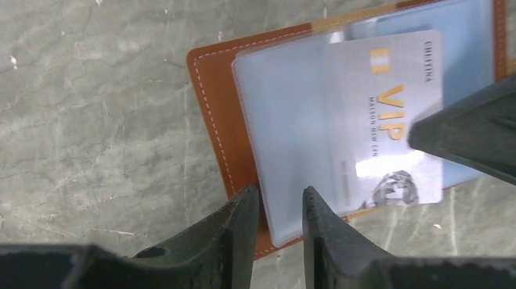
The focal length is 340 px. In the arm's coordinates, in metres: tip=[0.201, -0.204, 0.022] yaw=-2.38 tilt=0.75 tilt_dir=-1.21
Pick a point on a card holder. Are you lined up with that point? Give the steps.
Card holder: pixel (463, 12)
Going straight down, the gripper lands at: (270, 181)
Error right in the image ~ 0.093 m
Error up in the image ~ 0.081 m
Image right, in the arm's axes = (cos(yaw), sin(yaw)) = (cos(-2.38), sin(-2.38)) = (-0.724, -0.690)
Image up, in the arm's axes = (-sin(yaw), cos(yaw)) = (0.690, -0.724)
Move = error right * image right + error up * image up = 0.093 * (-0.724, -0.690) + 0.081 * (0.690, -0.724) = (-0.011, -0.123) m
New position = tip + move = (0.201, -0.204) + (-0.011, -0.123) = (0.190, -0.327) m
Distance to move = sqrt((-0.011)**2 + (-0.123)**2) = 0.123 m
Lined up (within 0.02 m)? 0.123 >= 0.02, so no
